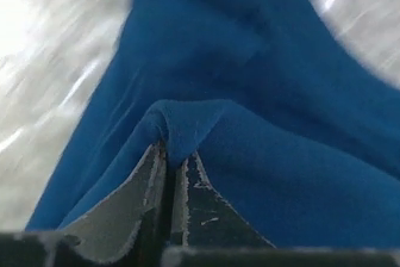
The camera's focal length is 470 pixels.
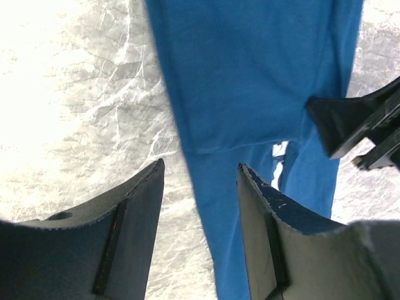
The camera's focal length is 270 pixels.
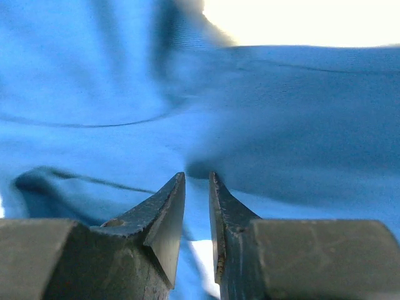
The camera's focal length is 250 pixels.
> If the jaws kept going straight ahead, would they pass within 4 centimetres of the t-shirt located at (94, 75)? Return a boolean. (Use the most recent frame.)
false
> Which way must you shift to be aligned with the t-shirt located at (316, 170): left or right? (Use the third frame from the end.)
right
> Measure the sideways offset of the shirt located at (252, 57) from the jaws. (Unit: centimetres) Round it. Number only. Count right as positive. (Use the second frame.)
+5
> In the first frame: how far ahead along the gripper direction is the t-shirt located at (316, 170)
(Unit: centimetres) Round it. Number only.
1
